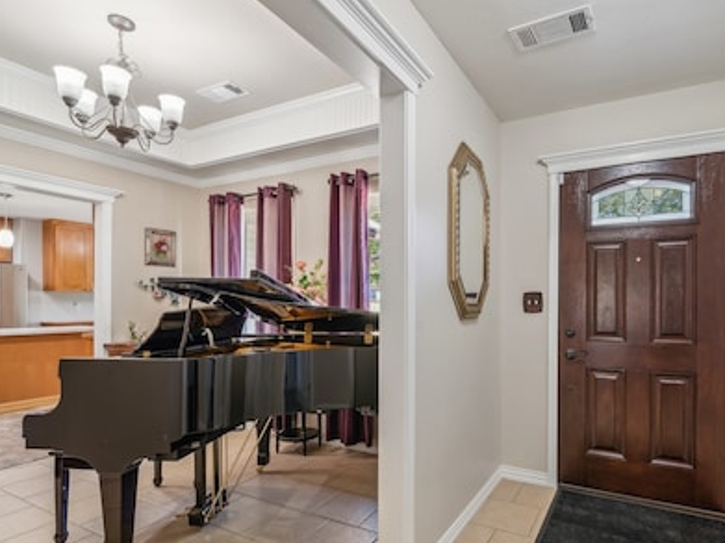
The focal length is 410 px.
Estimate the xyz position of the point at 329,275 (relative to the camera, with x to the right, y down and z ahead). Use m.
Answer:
(-0.25, 0.04, 3.77)

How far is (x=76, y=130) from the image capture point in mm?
3791

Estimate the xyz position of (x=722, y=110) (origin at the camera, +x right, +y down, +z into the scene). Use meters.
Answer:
(2.13, -0.95, 2.16)

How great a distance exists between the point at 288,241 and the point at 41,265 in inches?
202

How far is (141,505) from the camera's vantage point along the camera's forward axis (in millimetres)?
2656

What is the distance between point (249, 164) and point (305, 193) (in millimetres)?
689

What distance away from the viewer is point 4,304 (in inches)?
263

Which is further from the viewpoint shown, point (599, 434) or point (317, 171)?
point (317, 171)

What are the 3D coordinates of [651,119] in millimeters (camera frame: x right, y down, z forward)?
(1838, -955, 2367)

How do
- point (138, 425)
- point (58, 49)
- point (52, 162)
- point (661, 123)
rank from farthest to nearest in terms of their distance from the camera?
point (52, 162) > point (58, 49) > point (661, 123) > point (138, 425)

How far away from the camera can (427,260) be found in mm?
1852

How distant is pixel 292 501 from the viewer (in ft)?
8.54

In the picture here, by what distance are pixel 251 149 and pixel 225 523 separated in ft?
9.86

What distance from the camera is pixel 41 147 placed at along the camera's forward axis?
3.93 metres

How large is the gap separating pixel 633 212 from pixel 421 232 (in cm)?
160

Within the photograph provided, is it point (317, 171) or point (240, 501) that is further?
point (317, 171)

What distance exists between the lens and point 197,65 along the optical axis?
313 cm

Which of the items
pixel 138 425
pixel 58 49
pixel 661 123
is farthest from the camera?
pixel 58 49

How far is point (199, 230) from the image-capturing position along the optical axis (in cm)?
492

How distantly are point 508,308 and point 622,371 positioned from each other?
828 mm

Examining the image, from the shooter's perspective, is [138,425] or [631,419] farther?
[631,419]

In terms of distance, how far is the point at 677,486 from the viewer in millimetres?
2198

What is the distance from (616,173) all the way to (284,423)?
10.8 ft
